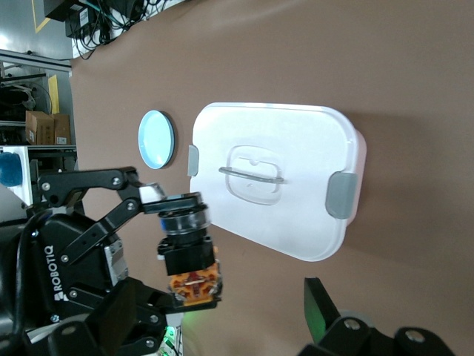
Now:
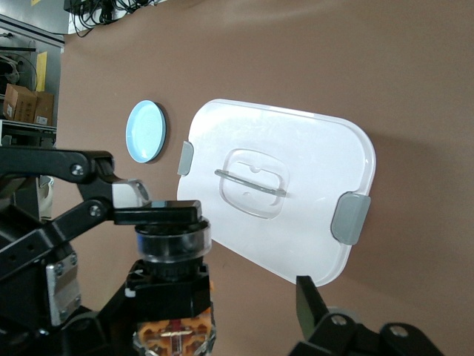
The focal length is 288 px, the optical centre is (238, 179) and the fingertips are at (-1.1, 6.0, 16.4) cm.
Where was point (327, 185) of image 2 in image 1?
[318, 167]
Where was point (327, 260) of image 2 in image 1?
[326, 235]
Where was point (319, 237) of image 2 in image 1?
[316, 216]
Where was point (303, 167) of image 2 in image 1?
[295, 155]
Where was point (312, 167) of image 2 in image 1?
[302, 153]
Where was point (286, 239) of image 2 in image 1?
[289, 221]
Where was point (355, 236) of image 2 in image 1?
[348, 211]
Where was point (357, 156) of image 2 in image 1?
[340, 138]
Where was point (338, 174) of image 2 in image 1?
[326, 157]
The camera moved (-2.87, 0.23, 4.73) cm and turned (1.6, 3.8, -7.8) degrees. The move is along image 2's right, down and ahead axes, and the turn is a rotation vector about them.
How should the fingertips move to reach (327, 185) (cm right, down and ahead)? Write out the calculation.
Match in image 1: (318, 167)
Lens distortion: small
With the camera's turn undone = (318, 167) rotated by (-1.6, -3.8, 7.8) degrees = (298, 185)
Parallax in x = 298 − 327 = -29 px
Pixels from centre = 298 − 238 = 60 px
Depth = (focal length × move right − pixels from centre × move ahead) / parallax = (288 × (-2.87) − 60 × 4.73) / (-29) = (-826.56 − 283.8) / (-29) = -1110.36 / (-29) = 38.3 cm
Right of the camera = (x − centre x) × depth / focal length = (327 − 238) × 38.3 / 288 = 11.8 cm
Down from the camera = (y − centre y) × depth / focal length = (185 − 179) × 38.3 / 288 = 0.8 cm
Offset = (right, down, depth) − fingertips = (11.8, 0.8, 38.3) − (-1.1, 6.0, 16.4) = (12.9, -5.2, 21.9) cm
Between the fingers? no
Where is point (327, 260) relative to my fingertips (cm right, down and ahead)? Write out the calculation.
Match in image 1: (326, 235)
Lens distortion: small
With the camera's turn undone = (326, 235) rotated by (-1.6, -3.8, 7.8) degrees = (297, 252)
Parallax in x = 297 − 327 = -30 px
Pixels from centre = 297 − 238 = 59 px
Depth = (focal length × move right − pixels from centre × move ahead) / parallax = (288 × (-2.87) − 59 × 4.73) / (-30) = (-826.56 − 279.07) / (-30) = -1105.63 / (-30) = 36.9 cm
Right of the camera = (x − centre x) × depth / focal length = (327 − 238) × 36.9 / 288 = 11.4 cm
Down from the camera = (y − centre y) × depth / focal length = (260 − 179) × 36.9 / 288 = 10.4 cm
Offset = (right, down, depth) − fingertips = (11.4, 10.4, 36.9) − (-1.1, 6.0, 16.4) = (12.5, 4.4, 20.5) cm
Between the fingers? no
